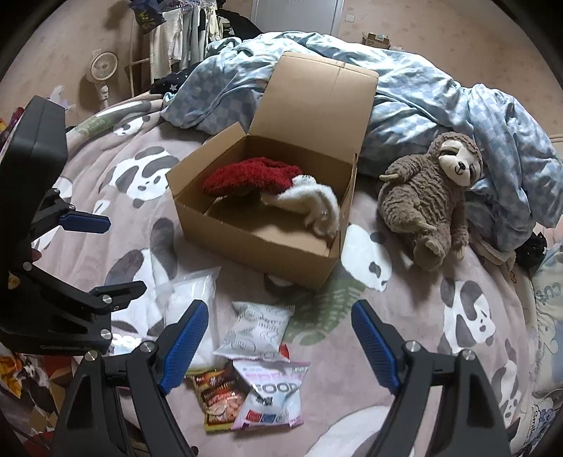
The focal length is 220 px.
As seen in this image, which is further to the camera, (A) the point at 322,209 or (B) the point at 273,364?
(A) the point at 322,209

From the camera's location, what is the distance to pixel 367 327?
92 mm

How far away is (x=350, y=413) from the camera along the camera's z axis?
0.224 meters

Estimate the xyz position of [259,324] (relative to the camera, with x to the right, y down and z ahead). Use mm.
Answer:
(-24, 99, 247)

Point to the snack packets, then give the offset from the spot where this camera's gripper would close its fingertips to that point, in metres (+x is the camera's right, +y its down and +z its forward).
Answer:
(257, 334), offset (-0.026, 0.071, 0.107)

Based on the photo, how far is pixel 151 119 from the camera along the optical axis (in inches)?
20.49

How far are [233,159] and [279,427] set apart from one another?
459 mm

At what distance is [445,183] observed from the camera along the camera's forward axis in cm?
32.0

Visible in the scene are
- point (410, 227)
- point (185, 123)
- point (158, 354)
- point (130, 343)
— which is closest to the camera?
point (158, 354)

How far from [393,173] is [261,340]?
36.2cm

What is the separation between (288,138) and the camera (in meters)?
0.400

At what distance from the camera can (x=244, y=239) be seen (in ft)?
0.881

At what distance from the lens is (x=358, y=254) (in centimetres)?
36.0

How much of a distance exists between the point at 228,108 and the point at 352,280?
439 mm

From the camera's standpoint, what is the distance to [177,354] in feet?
0.245

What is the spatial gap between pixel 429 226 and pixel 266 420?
0.355m

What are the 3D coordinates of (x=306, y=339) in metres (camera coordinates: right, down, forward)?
(0.039, 0.138, 0.282)

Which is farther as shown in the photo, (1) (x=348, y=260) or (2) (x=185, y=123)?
(2) (x=185, y=123)
